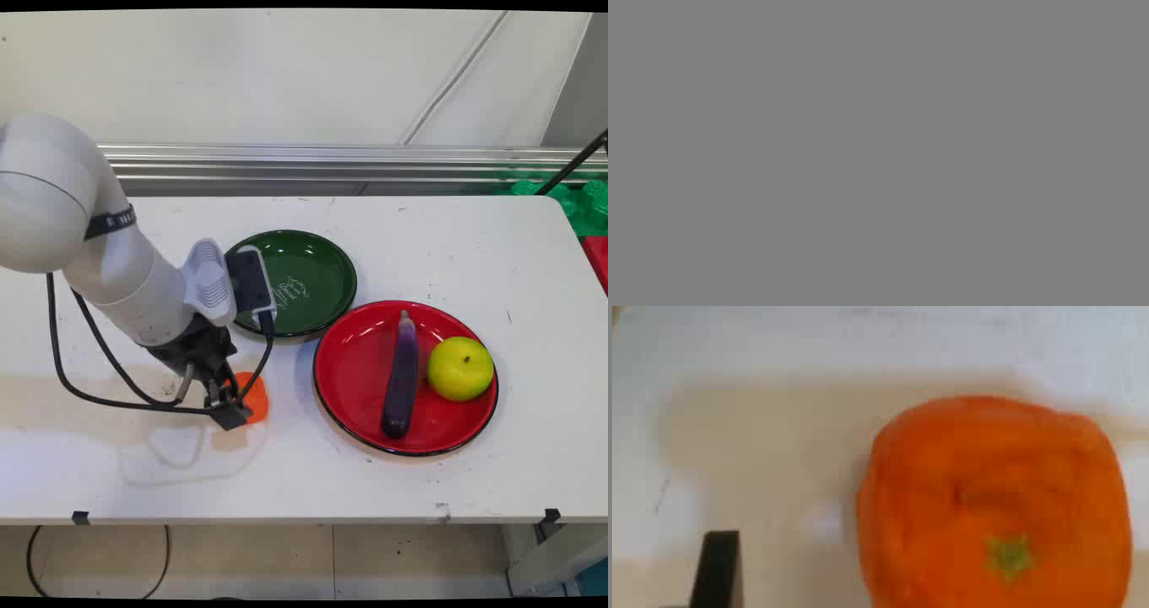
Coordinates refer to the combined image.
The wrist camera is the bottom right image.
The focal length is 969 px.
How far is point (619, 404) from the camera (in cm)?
25.5
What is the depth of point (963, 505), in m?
0.201
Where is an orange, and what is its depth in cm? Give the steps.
Pixel: (996, 528)
Edge pixels: (858, 532), (1132, 532)
Apparent size = 1132 - 858 = 274 px
True size ~ 5.7 cm
Depth = focal length * true size / apparent size = 969 * 5.7 / 274 = 20.2 cm
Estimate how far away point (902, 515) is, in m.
0.204
